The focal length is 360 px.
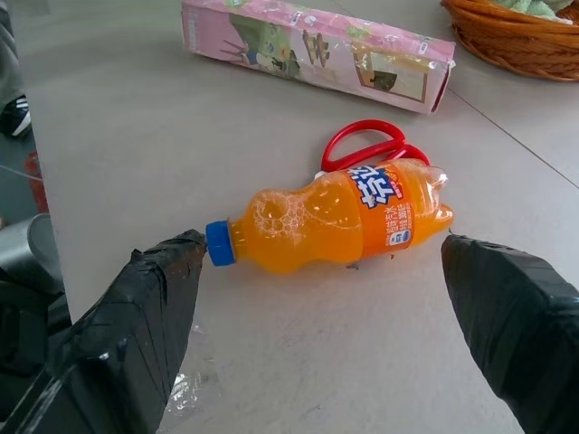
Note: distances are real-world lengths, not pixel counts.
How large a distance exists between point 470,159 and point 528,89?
0.439 ft

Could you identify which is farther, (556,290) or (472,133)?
(472,133)

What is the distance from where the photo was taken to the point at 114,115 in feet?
1.123

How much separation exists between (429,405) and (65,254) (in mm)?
261

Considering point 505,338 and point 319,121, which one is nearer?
point 505,338

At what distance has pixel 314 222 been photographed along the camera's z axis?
198 mm

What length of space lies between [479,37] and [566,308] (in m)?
0.395

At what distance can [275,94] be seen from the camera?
0.359 metres

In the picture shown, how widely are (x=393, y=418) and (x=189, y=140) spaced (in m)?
0.263

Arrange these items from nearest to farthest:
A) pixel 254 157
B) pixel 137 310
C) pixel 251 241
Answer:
pixel 137 310
pixel 251 241
pixel 254 157

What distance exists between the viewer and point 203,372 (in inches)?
8.17

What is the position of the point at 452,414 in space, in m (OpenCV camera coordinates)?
(0.090, 0.107, 0.193)

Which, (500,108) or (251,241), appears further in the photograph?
(500,108)

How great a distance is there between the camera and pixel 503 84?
0.369 m

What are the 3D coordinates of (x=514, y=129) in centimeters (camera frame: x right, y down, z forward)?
(21.2, -8.3, 33.0)

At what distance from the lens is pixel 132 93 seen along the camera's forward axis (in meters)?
0.360

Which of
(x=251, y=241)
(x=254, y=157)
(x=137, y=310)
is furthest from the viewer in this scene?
(x=254, y=157)

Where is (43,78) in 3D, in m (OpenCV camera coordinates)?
(-0.260, -0.151, 0.377)

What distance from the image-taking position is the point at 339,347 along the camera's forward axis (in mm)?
215

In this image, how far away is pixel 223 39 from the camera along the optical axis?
0.358m

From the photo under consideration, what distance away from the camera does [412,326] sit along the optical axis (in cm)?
22.2

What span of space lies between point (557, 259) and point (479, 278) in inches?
8.69

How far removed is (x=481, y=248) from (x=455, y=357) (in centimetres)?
15.5
